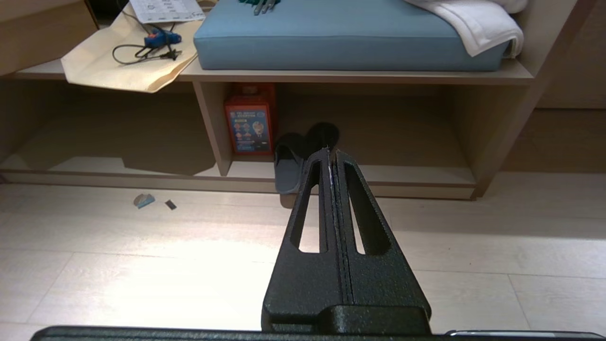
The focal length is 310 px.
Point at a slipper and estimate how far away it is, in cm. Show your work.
Pixel: (323, 134)
Opposite edges: (306, 139), (339, 134)
Size in pixels = √((339 - 306)² + (139 - 134)²) = 33 px
Actual size ≈ 12.6 cm
Distance from the camera = focal length × actual size / size in pixels = 310 × 12.6 / 33 = 118.4 cm
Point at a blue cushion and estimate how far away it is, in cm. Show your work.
Pixel: (318, 34)
Opposite edges: (195, 34), (458, 35)
Size in pixels = √((458 - 195)² + (35 - 34)²) = 263 px
Actual size ≈ 60.0 cm
Distance from the camera = focal length × actual size / size in pixels = 310 × 60.0 / 263 = 70.7 cm
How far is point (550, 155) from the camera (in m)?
1.127
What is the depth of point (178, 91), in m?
1.335
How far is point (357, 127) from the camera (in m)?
1.165
